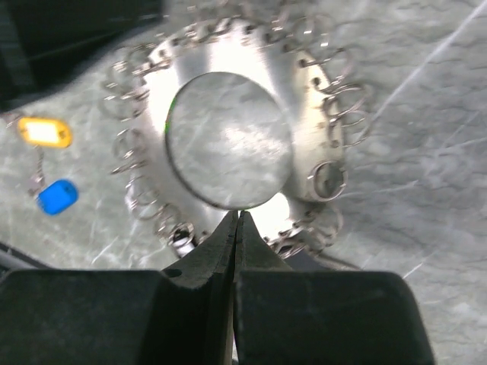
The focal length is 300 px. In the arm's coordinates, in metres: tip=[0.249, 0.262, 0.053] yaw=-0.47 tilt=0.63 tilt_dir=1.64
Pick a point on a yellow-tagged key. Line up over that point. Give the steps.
Yellow-tagged key: at (38, 131)
Spot straight below the gripper: (265, 188)
Offset right in the picture ≈ -0.183 m
Offset up in the picture ≈ 0.027 m
Picture right, in the arm's axes = (cos(yaw), sin(yaw)) = (cos(-0.47), sin(-0.47)) = (0.892, -0.453)
Picture up, in the arm's axes = (-sin(yaw), cos(yaw)) = (0.453, 0.892)
Move = offset right × picture right + offset up × picture up = -0.183 × (0.892, -0.453) + 0.027 × (0.453, 0.892) = (-0.151, 0.107) m
New position = tip + move = (0.249, 0.262) + (-0.151, 0.107) = (0.098, 0.369) m
Distance to move = √((-0.151)² + 0.107²) = 0.185 m
Lined up already (within 0.02 m)? 0.185 ≥ 0.02, so no
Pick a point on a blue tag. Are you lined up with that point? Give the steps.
Blue tag: at (58, 197)
Spot straight below the gripper: (265, 188)
Offset right in the picture ≈ -0.179 m
Offset up in the picture ≈ -0.029 m
Picture right, in the arm's axes = (cos(yaw), sin(yaw)) = (cos(-0.47), sin(-0.47)) = (0.892, -0.453)
Picture up, in the arm's axes = (-sin(yaw), cos(yaw)) = (0.453, 0.892)
Move = offset right × picture right + offset up × picture up = -0.179 × (0.892, -0.453) + (-0.029) × (0.453, 0.892) = (-0.173, 0.055) m
New position = tip + move = (0.249, 0.262) + (-0.173, 0.055) = (0.076, 0.317) m
Distance to move = √((-0.173)² + 0.055²) = 0.182 m
Lined up (within 0.02 m)? 0.182 ≥ 0.02, so no
